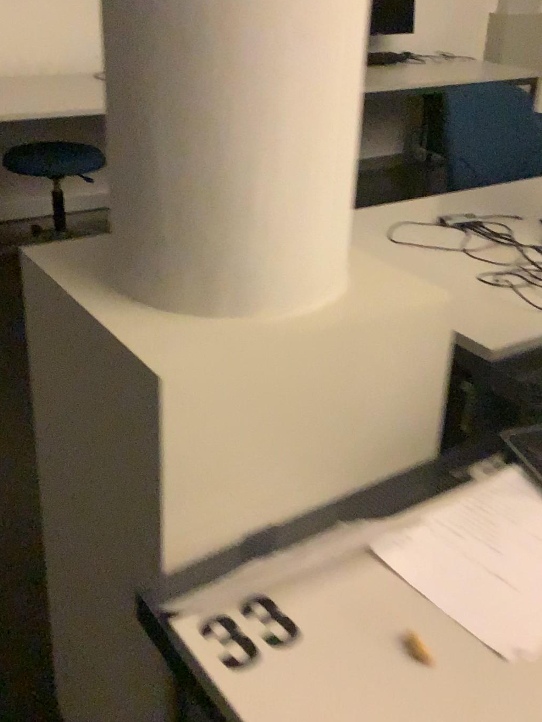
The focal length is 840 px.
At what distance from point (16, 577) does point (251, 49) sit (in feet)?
4.96

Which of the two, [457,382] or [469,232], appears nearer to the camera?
[457,382]

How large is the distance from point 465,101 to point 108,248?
69.1 inches

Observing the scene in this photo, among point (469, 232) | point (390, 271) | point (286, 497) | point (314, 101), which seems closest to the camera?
point (314, 101)

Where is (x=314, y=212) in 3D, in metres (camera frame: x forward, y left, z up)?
(1.06, -0.06, 0.19)

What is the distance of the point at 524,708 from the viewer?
857 millimetres

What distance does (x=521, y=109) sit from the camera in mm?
2693

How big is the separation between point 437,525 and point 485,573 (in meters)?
0.09

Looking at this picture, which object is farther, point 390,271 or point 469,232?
point 469,232

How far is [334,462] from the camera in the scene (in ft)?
3.83

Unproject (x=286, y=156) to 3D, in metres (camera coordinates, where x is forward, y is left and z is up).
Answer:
(1.00, -0.02, 0.25)

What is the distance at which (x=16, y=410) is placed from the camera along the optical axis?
2708mm

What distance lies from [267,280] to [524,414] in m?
0.74

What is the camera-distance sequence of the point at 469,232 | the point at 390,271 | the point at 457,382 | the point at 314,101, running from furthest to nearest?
1. the point at 469,232
2. the point at 457,382
3. the point at 390,271
4. the point at 314,101

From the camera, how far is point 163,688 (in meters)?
1.21

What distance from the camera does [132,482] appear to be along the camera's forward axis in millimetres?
1082

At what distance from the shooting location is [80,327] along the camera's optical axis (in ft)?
3.62

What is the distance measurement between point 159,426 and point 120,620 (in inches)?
16.7

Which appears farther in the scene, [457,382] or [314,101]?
[457,382]

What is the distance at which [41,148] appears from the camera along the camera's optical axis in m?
3.43

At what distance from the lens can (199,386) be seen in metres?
0.99

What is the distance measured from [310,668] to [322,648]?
0.03 meters

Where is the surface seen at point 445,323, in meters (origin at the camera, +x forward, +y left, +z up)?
(1.40, -0.29, 0.06)
